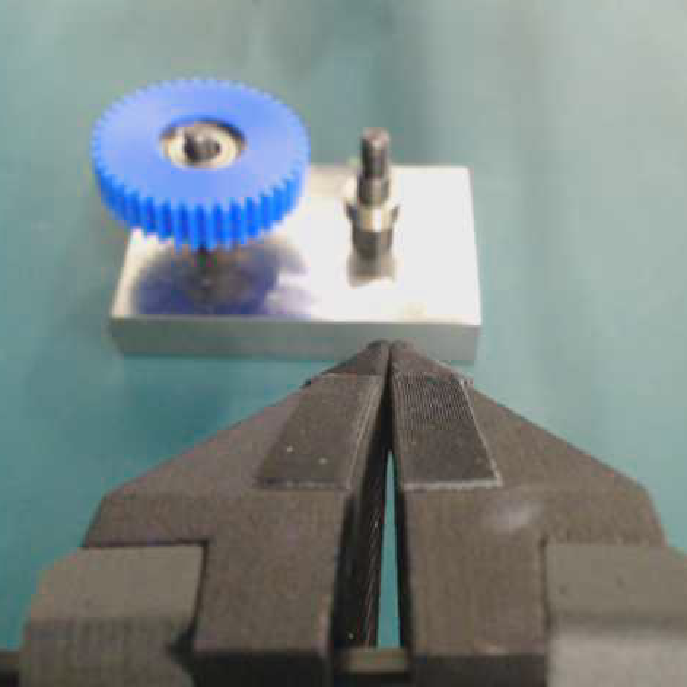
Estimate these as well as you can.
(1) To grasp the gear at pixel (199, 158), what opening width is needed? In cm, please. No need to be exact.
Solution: 8
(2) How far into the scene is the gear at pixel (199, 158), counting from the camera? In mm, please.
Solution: 370
